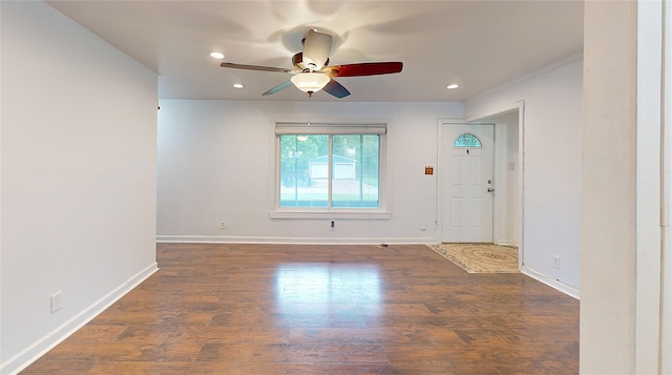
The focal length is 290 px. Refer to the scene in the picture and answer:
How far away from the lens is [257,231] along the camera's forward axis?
4.73 m

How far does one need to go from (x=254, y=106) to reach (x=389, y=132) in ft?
7.38

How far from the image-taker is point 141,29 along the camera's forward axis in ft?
7.66

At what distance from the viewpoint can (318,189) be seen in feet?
16.3

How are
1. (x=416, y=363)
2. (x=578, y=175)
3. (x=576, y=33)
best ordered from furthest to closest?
(x=578, y=175) > (x=576, y=33) > (x=416, y=363)

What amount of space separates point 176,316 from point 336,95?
250cm

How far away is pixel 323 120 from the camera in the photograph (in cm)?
470

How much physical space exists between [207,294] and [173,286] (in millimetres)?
482

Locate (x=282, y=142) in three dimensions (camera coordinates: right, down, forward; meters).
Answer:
(-0.91, -0.77, 4.89)

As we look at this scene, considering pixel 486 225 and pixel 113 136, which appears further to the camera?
pixel 486 225

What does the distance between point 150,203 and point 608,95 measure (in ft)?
12.6

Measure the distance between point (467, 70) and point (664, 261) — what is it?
3253 millimetres

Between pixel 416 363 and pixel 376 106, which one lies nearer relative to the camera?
pixel 416 363

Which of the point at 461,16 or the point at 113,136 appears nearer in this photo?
the point at 461,16

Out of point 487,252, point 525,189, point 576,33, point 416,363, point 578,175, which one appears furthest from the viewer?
point 487,252

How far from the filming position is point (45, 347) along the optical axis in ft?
6.31

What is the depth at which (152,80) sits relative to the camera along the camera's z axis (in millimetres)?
3268

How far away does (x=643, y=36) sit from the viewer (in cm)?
48

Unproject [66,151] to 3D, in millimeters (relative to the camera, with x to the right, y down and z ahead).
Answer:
(-2028, -269, 2152)

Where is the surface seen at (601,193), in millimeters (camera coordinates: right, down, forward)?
(506, 12, 545)

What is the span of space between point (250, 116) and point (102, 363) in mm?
3661

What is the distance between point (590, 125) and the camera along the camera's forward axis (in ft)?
1.87

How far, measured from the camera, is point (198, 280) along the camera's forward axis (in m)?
3.12
